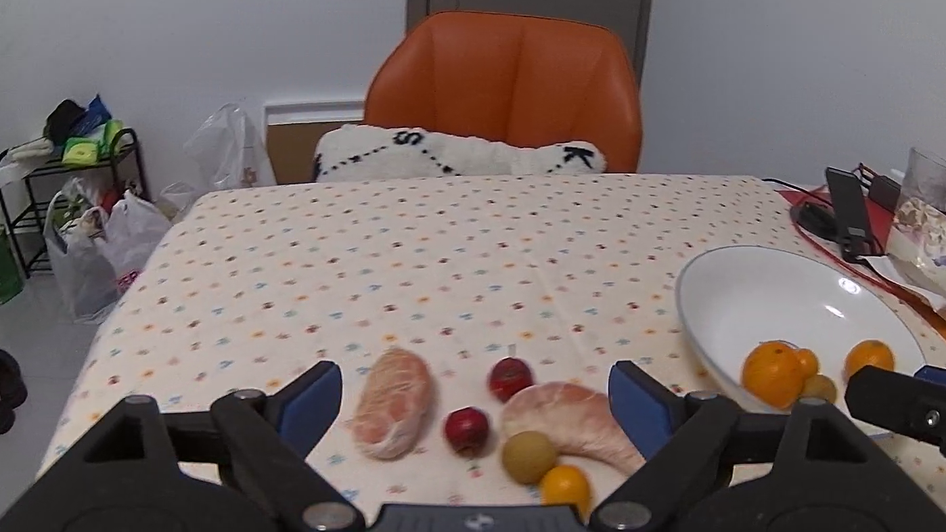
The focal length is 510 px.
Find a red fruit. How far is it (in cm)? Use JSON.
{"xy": [510, 375], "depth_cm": 27.2}
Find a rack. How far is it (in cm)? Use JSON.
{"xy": [127, 143], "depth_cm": 144.1}
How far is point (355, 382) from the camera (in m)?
0.282
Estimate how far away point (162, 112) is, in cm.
149.5
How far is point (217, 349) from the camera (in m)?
0.292
